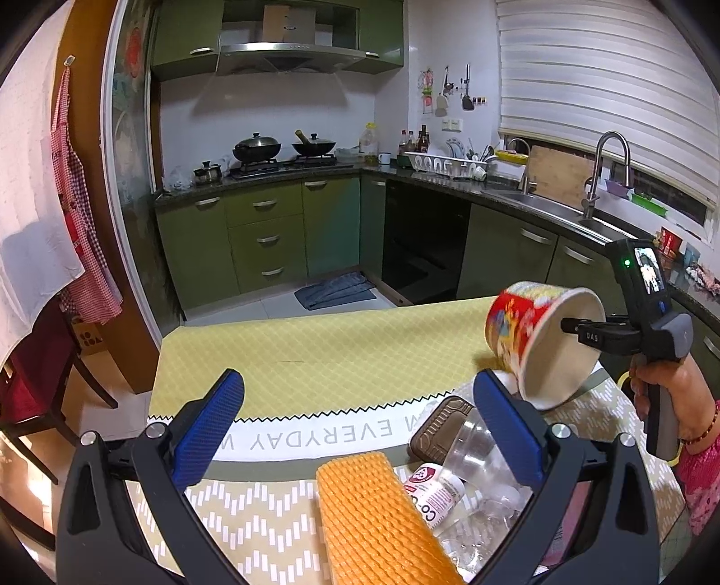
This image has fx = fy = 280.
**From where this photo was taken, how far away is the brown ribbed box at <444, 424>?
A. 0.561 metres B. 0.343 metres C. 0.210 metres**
C. 0.210 metres

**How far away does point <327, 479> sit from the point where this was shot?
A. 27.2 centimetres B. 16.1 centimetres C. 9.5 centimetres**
B. 16.1 centimetres

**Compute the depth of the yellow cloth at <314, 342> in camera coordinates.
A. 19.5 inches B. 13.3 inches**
B. 13.3 inches

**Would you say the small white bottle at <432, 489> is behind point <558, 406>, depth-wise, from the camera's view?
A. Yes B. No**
B. No

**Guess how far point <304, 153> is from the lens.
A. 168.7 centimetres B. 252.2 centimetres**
A. 168.7 centimetres

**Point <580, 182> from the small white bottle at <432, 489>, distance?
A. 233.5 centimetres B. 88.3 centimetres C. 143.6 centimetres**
C. 143.6 centimetres

